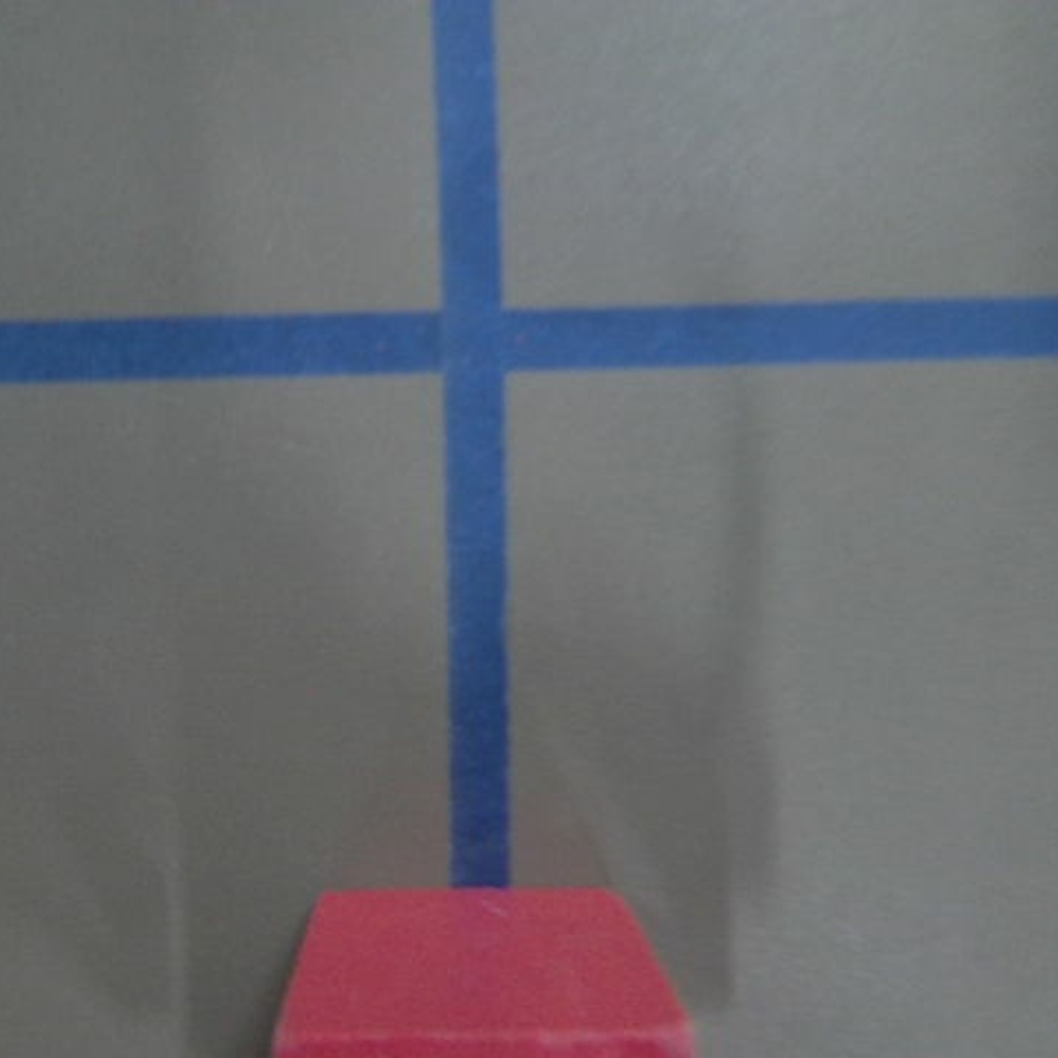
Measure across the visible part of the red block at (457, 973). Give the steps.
True size ~ 5.0 cm
Endpoints: (296, 973), (662, 973)
Size in pixels = 662 - 296 = 366 px
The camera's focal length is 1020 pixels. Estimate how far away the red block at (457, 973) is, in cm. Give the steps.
Distance = focal length * true size / size in pixels = 1020 * 5.0 / 366 = 13.9 cm
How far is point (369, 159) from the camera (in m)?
0.167
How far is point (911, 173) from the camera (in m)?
0.169
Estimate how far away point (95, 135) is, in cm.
16.7
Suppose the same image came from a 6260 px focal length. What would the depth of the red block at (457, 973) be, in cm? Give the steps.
Distance = focal length * true size / size in pixels = 6260 * 5.0 / 366 = 85.5 cm
